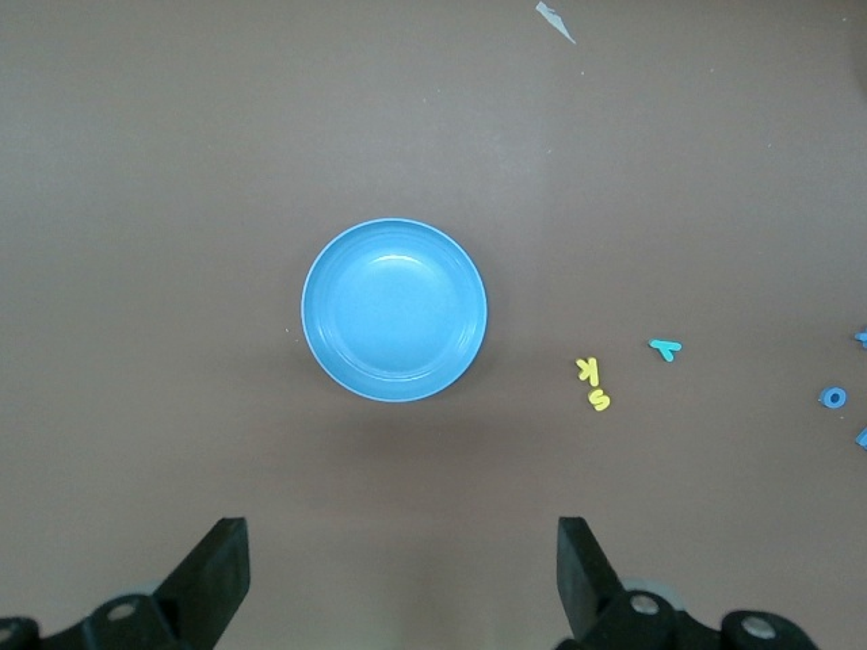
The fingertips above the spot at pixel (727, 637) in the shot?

Yes.

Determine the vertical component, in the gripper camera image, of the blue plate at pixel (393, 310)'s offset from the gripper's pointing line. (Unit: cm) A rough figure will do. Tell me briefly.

It's 5 cm up.

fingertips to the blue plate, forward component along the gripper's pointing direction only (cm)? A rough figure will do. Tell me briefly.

Roughly 42 cm ahead of the tips.

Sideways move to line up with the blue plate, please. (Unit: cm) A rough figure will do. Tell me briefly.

4 cm left, approximately.

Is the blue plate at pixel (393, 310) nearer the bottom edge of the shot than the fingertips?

No.

